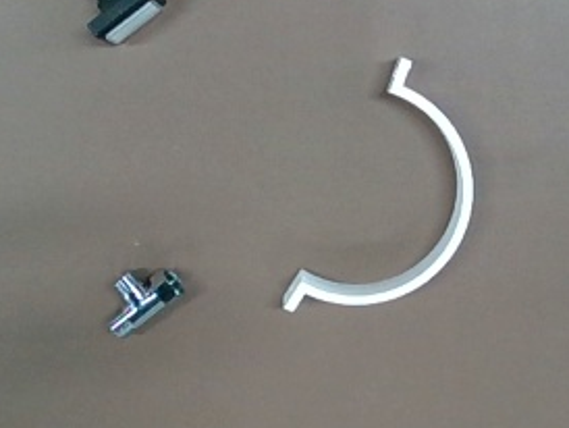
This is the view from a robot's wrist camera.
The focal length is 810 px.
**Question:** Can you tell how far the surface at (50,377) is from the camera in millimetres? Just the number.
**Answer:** 604

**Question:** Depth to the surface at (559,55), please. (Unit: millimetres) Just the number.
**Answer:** 553

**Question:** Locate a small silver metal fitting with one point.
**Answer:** (142,300)

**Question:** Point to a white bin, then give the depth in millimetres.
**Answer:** Not in view.

